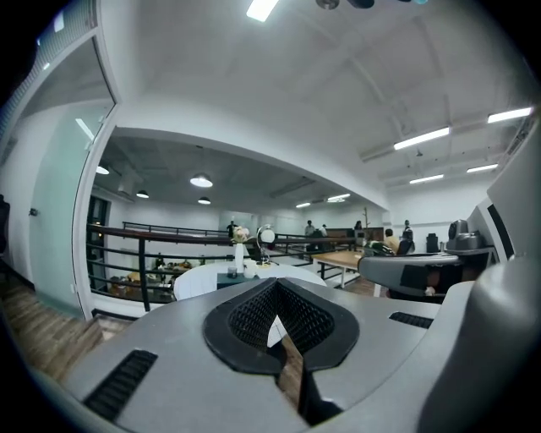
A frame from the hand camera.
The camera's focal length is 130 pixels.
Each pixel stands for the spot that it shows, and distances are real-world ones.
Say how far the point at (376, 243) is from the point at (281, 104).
Approximately 9 ft
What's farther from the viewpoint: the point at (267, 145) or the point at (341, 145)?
The point at (341, 145)
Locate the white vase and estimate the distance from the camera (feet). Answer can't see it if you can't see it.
(238, 254), 4 ft
